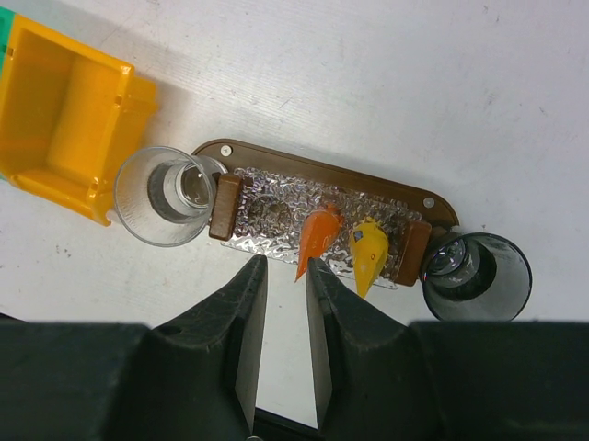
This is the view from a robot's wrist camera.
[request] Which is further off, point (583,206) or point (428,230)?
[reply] Point (583,206).
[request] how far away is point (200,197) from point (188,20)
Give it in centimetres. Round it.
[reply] Roughly 19cm.
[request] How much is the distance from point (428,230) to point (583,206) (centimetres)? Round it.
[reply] Roughly 22cm.
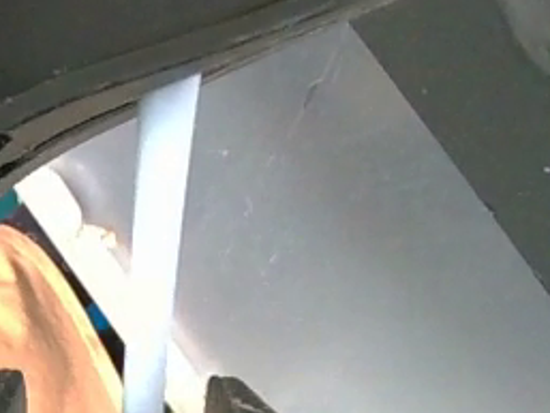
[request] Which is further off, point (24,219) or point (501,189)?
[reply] Point (24,219).
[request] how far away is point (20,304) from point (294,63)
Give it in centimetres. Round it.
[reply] Roughly 63cm.
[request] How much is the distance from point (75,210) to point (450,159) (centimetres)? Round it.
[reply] Roughly 38cm.
